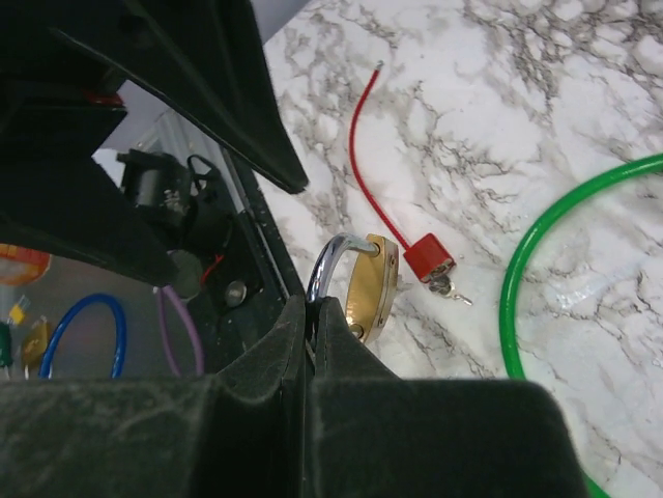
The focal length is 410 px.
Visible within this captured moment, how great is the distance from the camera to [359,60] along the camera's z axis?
48.5 cm

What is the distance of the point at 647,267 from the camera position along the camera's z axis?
28.7cm

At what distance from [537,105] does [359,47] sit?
0.757 feet

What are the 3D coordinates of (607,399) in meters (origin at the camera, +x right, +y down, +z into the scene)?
(0.188, 0.102, 0.276)

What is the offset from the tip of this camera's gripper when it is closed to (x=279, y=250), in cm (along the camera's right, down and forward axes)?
(-5.7, -2.0, 31.6)

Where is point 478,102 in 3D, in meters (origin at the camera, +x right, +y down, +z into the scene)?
(0.139, -0.144, 0.392)

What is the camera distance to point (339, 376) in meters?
0.076

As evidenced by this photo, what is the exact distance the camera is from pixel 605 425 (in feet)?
0.895

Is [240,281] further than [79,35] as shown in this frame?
Yes

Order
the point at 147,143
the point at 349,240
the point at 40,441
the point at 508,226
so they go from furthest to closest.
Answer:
1. the point at 147,143
2. the point at 508,226
3. the point at 349,240
4. the point at 40,441

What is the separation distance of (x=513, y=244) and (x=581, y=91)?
0.146m

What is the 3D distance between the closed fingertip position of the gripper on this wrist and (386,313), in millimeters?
66

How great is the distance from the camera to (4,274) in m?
0.650

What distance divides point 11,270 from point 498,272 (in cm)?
72.9

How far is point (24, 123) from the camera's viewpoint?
160 mm

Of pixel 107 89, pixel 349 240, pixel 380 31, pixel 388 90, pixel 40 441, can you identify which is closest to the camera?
pixel 40 441

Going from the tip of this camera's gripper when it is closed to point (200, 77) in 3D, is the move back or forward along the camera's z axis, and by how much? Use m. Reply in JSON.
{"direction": "back", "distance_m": 0.022}

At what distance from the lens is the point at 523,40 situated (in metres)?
0.387

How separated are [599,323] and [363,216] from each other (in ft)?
0.735

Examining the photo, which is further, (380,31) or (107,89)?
(380,31)

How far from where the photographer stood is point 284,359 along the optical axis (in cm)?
8.8

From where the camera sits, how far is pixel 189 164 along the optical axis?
0.589m

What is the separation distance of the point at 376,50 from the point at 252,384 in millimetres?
485

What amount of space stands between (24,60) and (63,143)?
53 mm

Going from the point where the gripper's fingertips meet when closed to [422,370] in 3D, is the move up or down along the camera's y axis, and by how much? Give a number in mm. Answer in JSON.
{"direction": "down", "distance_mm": 82}

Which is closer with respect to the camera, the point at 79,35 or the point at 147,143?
the point at 79,35

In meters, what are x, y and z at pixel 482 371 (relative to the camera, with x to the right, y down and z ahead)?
(0.117, 0.095, 0.320)
